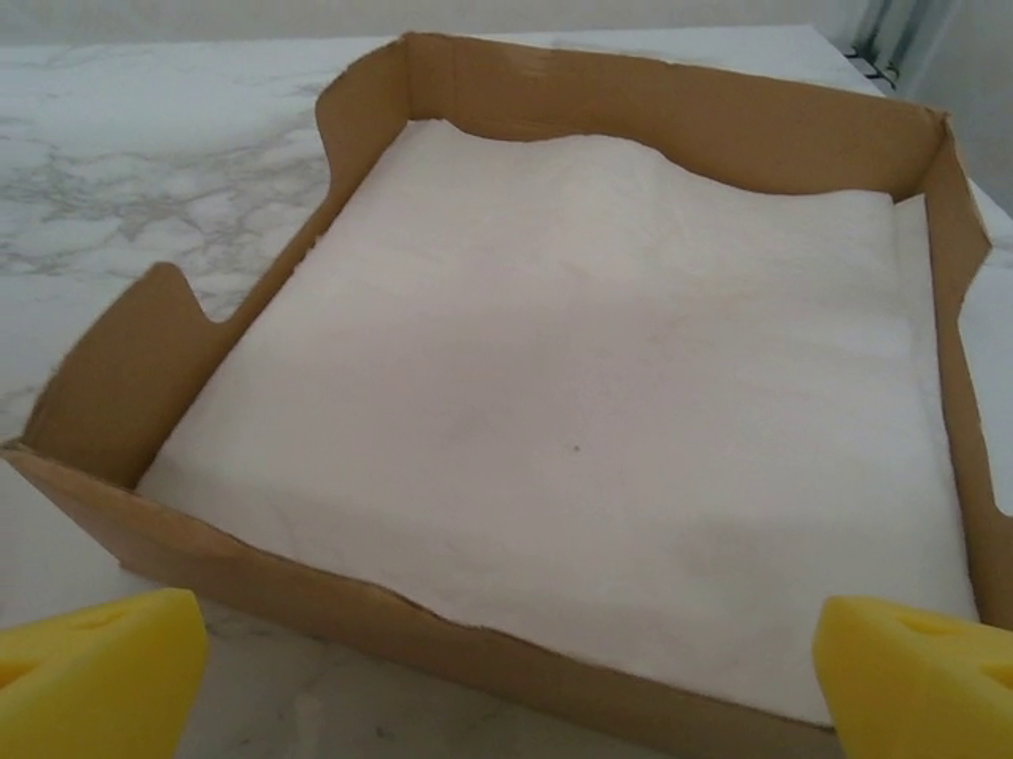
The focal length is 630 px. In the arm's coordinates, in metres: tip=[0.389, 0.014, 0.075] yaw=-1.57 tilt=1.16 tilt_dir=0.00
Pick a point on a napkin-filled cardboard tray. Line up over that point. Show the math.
Napkin-filled cardboard tray: at (665, 111)
Going straight down, the gripper lands at: (509, 667)
Gap right in the image ≈ 0.055 m
Gap up in the image ≈ 0.189 m
Image right, in the arm's axes = (cos(yaw), sin(yaw)) = (cos(-1.57), sin(-1.57)) = (0.001, -1.000)
Image up, in the arm's axes = (-sin(yaw), cos(yaw)) = (1.000, 0.001)
Move = gap right × image right + gap up × image up = 0.055 × (0.001, -1.000) + 0.189 × (1.000, 0.001) = (0.189, -0.055) m
New position = tip + move = (0.389, 0.014) + (0.189, -0.055) = (0.578, -0.041) m
Distance to move = √(0.189² + (-0.055)²) = 0.197 m
Lined up before moving (within 0.02 m)? 0.197 ≥ 0.02, so no
